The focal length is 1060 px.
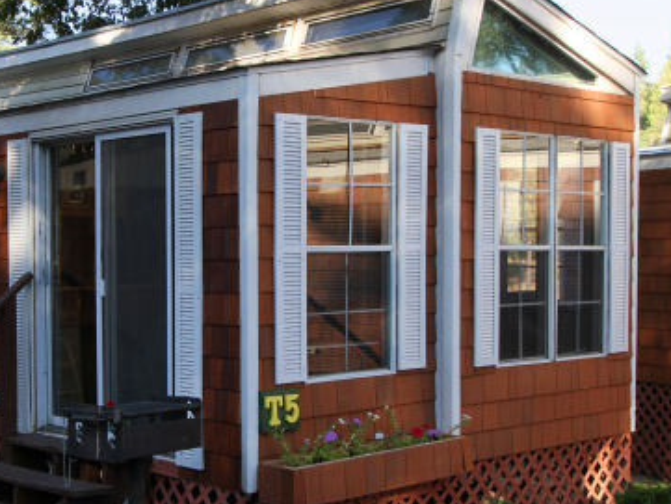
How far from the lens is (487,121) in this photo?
6.53 metres

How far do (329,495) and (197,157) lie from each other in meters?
1.89

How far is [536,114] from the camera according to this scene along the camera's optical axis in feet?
22.7

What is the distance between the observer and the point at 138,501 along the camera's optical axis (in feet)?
16.4

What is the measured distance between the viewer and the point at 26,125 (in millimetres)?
6767

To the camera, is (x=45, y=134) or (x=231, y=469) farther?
(x=45, y=134)

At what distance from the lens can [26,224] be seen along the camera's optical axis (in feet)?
22.2

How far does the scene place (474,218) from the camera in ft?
21.1

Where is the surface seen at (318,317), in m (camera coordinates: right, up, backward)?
(-0.09, -0.35, -5.69)

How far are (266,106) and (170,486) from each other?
7.10ft

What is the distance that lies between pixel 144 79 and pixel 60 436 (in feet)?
11.1

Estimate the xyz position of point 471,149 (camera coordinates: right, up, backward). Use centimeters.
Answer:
(79, 60, -642)

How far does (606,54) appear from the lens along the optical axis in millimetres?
7506

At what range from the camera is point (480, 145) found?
6461 millimetres

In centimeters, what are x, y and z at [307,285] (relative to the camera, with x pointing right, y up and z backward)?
(-15, -18, -564)

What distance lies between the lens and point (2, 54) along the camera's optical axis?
10.0 m

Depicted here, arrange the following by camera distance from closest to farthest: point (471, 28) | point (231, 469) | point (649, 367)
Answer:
point (231, 469) < point (471, 28) < point (649, 367)

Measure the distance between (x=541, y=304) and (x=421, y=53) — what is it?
1.83 meters

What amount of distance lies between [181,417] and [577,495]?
130 inches

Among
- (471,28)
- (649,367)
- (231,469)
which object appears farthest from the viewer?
(649,367)

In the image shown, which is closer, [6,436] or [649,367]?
[6,436]

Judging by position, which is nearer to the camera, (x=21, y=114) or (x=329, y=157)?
(x=329, y=157)

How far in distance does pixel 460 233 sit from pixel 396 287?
527mm
